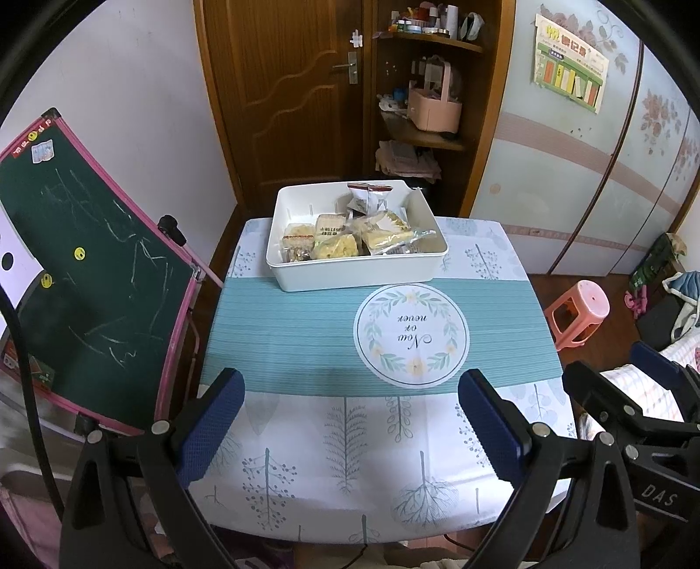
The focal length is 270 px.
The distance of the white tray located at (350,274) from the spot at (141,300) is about 50.3 cm.
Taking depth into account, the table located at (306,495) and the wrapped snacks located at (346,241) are 41.2 cm apart.
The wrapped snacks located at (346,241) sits 46.6 cm from the camera.
